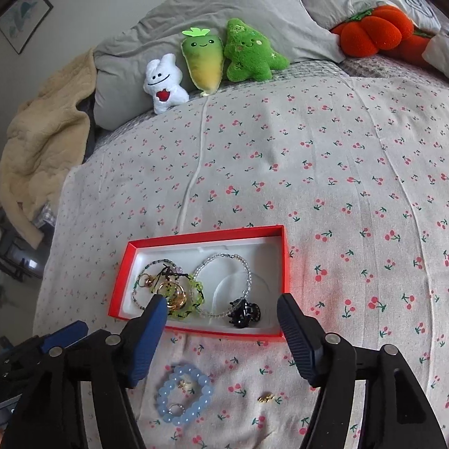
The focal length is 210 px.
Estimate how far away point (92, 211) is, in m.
0.443
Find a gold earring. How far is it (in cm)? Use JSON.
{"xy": [264, 399], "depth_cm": 15.2}
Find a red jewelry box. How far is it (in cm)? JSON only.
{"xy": [286, 262], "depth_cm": 16.0}
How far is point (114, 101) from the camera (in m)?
0.553
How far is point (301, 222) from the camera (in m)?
0.222
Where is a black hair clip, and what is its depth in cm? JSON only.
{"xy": [244, 312], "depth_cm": 15.7}
